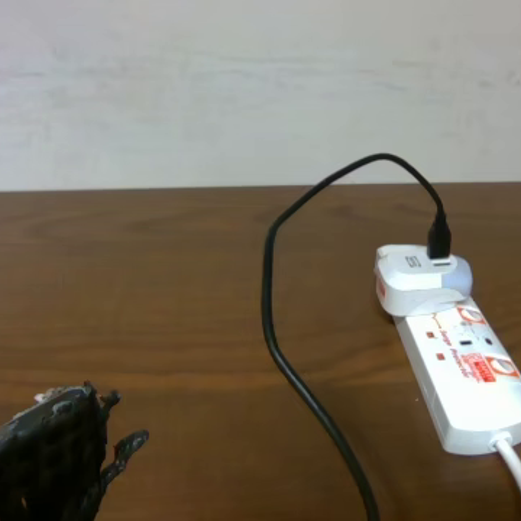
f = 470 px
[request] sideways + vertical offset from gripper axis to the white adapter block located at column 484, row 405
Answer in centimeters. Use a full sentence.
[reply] In gripper coordinates, pointing the fingers straight at the white adapter block located at column 484, row 405 calls for a shift of 8.8 centimeters to the right and 11.8 centimeters down.
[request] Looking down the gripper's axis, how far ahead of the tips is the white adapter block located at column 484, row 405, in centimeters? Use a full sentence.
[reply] Along the gripper's pointing direction, the white adapter block located at column 484, row 405 lies ahead of the fingertips by 13.9 centimeters.
